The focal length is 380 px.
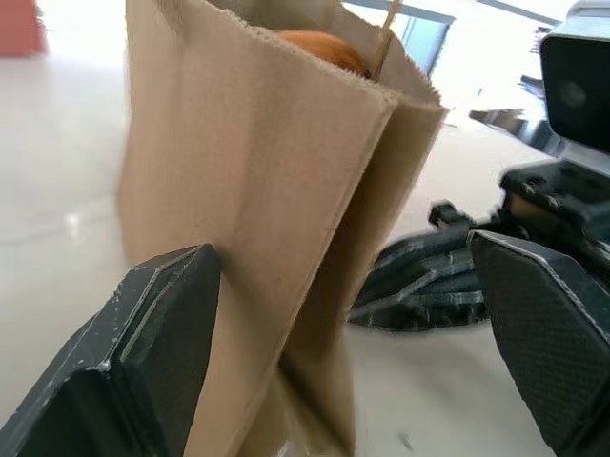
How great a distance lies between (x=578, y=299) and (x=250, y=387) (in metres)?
0.076

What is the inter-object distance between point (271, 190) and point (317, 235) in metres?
0.016

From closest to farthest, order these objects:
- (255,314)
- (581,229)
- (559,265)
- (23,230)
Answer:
(559,265) < (255,314) < (581,229) < (23,230)

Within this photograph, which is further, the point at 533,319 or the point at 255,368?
the point at 255,368

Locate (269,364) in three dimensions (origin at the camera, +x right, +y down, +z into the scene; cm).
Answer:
(-0.9, 3.2, 9.3)

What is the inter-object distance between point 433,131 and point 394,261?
2.21 inches

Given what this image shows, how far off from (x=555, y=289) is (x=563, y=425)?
0.076 ft

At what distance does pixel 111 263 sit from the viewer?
0.202 m

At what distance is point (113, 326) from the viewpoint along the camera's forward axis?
6.1 cm

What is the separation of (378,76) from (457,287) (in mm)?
68

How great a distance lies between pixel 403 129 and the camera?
71 mm

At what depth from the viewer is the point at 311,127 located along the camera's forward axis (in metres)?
0.073

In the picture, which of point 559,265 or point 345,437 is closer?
point 559,265

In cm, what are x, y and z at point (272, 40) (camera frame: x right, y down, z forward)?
(-0.7, -3.8, 7.6)

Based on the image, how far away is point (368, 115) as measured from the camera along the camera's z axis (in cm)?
6.3

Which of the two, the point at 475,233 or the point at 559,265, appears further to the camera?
the point at 475,233

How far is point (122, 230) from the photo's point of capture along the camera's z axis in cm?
22.0

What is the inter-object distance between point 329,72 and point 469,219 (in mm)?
96

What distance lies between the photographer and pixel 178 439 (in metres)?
0.068

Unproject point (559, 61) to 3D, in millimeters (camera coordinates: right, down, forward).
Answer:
(76, -51, 115)

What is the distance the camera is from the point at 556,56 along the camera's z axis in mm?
115

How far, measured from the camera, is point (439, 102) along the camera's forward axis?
81 mm

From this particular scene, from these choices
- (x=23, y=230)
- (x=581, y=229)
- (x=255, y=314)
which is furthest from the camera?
(x=23, y=230)
